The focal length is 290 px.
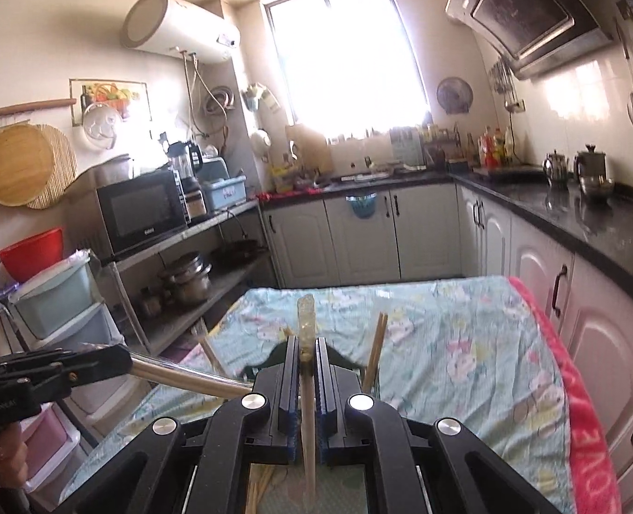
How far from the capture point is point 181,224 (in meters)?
1.134

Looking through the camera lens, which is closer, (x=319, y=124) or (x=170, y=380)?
(x=170, y=380)

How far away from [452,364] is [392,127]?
2011 millimetres

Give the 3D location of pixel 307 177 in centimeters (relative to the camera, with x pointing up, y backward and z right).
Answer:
(61.0, -214.1, -6.3)

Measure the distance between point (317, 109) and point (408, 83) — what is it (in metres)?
0.786

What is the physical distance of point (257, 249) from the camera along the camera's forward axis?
69.47 inches

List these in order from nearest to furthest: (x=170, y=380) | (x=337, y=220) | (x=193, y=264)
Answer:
(x=170, y=380), (x=193, y=264), (x=337, y=220)

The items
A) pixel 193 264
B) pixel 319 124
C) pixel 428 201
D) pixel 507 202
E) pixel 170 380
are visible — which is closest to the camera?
pixel 170 380

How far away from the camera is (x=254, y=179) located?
207.4 cm

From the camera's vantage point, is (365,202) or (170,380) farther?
(365,202)

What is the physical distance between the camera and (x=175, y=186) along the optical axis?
3.592 feet

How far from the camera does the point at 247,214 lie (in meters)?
1.862

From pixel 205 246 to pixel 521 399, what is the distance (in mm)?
1902

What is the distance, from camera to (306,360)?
0.360ft

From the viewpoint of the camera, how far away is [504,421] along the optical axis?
268 millimetres

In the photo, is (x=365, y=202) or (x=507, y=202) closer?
(x=507, y=202)

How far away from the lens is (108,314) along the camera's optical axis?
2.677 ft

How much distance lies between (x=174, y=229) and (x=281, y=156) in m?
1.381

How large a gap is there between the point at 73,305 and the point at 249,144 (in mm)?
1692

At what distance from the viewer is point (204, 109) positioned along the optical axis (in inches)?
71.22

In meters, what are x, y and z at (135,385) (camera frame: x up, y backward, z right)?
(-0.473, -0.829, -0.679)

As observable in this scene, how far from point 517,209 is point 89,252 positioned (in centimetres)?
134.5

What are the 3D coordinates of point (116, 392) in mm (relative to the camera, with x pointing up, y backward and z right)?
(-483, -765, -728)
